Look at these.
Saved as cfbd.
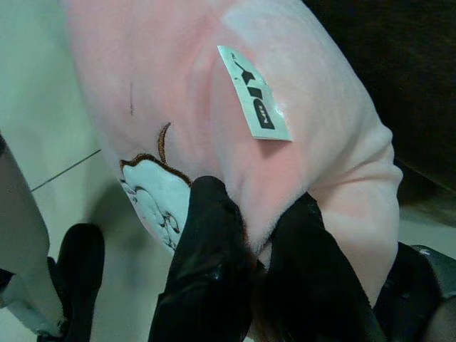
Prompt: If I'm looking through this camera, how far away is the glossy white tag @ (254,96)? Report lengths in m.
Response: 0.081 m

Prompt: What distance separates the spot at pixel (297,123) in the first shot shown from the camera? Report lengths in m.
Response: 0.082 m

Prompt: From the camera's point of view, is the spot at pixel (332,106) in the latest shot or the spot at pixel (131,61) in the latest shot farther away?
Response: the spot at pixel (131,61) in the latest shot

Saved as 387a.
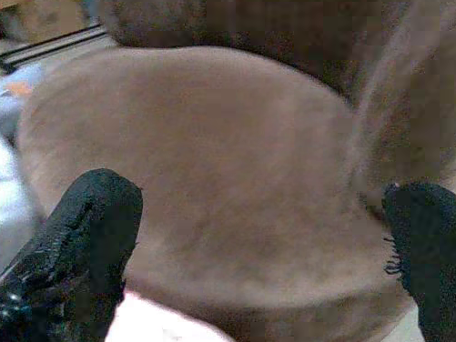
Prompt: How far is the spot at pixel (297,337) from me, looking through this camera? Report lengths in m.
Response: 0.404 m

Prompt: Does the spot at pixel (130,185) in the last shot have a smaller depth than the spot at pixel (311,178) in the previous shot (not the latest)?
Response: no

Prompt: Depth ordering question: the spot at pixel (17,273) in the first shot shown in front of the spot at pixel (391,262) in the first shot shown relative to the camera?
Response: no

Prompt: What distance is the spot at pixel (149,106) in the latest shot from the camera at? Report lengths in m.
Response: 0.556 m

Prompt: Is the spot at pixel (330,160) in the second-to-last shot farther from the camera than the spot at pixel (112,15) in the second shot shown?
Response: no

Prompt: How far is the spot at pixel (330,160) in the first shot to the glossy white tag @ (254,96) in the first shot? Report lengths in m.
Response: 0.031 m

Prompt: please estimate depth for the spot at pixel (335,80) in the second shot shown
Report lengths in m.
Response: 0.647 m

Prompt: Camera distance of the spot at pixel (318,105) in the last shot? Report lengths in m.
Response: 0.603 m

